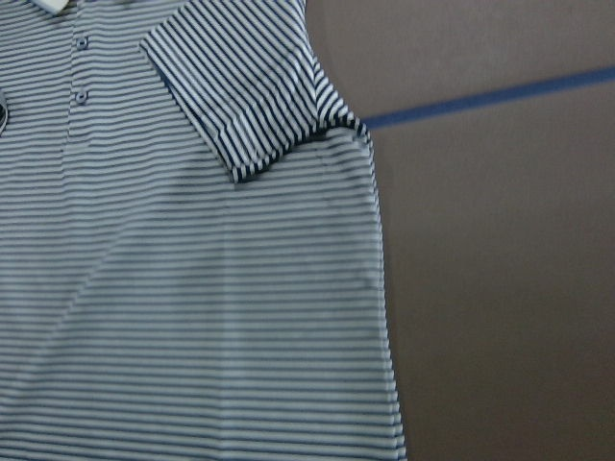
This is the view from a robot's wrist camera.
Tell me the distance from the viewpoint to the spot at (121, 301).
327 mm
Depth estimate for the spot at (543, 248), please.
271 mm
Tell me the distance from the viewpoint to the spot at (268, 353).
296 mm
Tell me the distance from the viewpoint to the spot at (276, 81).
334 mm
The spot at (276, 81) from the spot at (42, 282), distance?
239 mm
